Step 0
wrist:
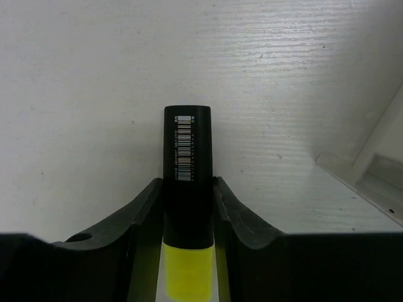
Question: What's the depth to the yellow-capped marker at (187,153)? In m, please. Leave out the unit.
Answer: 0.134

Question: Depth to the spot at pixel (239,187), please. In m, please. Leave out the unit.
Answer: 0.151

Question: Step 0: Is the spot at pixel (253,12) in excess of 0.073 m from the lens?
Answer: Yes.

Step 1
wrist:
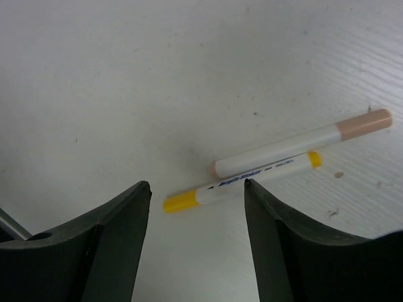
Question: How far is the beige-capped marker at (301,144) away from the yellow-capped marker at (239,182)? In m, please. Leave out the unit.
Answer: 0.051

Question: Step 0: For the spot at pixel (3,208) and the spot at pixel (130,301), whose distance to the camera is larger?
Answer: spot at pixel (3,208)

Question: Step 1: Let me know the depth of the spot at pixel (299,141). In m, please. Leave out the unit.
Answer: 0.180

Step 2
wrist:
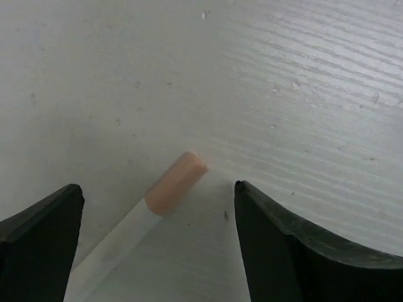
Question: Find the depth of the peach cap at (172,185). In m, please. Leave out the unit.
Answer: 0.160

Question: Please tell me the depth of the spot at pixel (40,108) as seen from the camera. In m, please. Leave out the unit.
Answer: 0.160

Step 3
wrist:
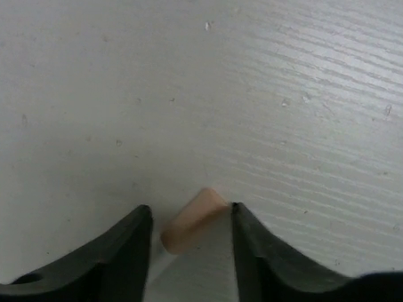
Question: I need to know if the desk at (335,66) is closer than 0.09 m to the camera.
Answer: No.

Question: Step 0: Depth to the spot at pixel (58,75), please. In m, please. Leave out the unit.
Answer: 0.151

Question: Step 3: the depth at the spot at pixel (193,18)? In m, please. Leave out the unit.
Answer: 0.147

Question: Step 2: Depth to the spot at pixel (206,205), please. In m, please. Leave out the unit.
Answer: 0.161

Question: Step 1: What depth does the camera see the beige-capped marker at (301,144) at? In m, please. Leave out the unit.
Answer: 0.180

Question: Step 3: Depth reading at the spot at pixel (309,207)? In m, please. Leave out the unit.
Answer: 0.147

